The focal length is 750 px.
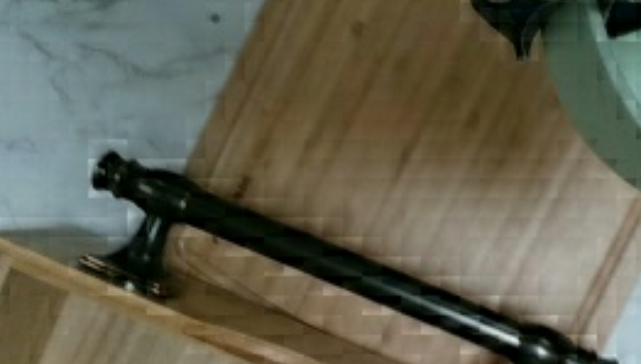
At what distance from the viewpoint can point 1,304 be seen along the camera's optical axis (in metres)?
0.423

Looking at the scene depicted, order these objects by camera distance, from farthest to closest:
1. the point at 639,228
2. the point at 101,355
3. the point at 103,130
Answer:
the point at 103,130 → the point at 101,355 → the point at 639,228

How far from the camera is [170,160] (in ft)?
1.735

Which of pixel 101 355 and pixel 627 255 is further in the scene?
pixel 101 355

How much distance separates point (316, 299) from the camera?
1.618 feet

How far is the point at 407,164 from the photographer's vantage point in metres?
0.486

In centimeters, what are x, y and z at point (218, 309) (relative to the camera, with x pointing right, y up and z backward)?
(-5.8, -7.4, -44.5)

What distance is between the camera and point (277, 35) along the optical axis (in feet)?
1.646

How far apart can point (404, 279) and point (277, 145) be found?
13.7 centimetres

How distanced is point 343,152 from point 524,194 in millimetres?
120

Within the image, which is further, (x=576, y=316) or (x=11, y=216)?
(x=11, y=216)

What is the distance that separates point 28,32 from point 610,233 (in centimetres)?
41.4

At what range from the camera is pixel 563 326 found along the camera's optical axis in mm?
469

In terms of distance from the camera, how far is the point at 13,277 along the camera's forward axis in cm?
42.3

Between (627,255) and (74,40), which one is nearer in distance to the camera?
(627,255)

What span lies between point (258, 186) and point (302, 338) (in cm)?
10.8

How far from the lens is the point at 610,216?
0.464 m

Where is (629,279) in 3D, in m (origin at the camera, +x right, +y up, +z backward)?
(0.196, -0.062, -0.462)

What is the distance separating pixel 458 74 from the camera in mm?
483

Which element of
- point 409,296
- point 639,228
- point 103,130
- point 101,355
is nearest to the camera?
point 409,296

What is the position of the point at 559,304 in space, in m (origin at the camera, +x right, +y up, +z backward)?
(0.152, -0.078, -0.469)

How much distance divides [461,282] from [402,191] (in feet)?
0.229

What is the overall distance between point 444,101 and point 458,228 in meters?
0.083
